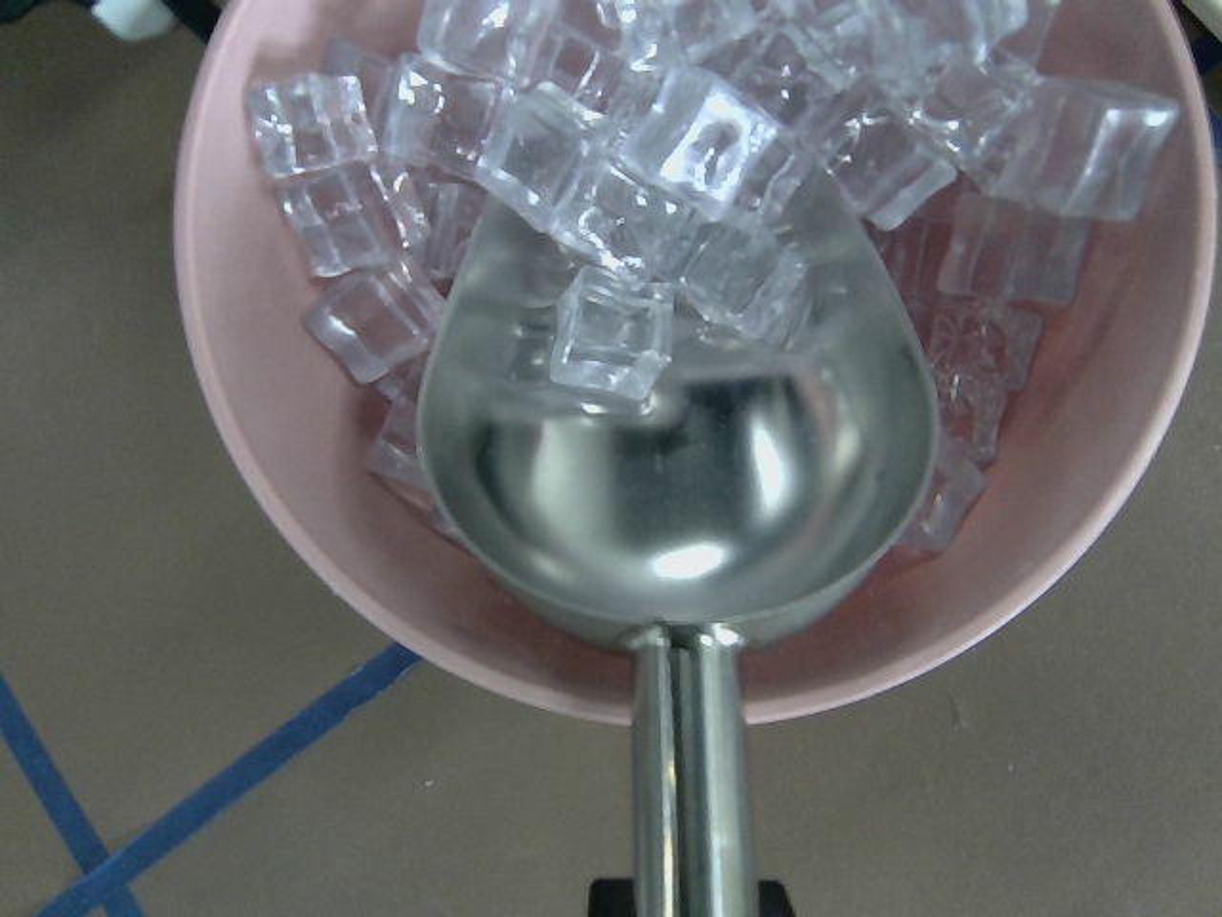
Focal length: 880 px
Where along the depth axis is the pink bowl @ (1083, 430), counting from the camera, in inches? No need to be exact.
7
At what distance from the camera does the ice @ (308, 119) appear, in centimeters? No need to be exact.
20
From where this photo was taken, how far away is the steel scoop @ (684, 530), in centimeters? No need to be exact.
16
